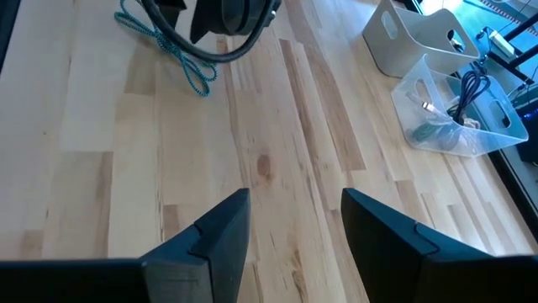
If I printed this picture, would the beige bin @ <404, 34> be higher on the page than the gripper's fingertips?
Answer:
yes
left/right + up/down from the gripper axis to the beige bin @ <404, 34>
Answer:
right 0.205 meters / up 0.079 meters
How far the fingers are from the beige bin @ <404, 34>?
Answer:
0.450 meters
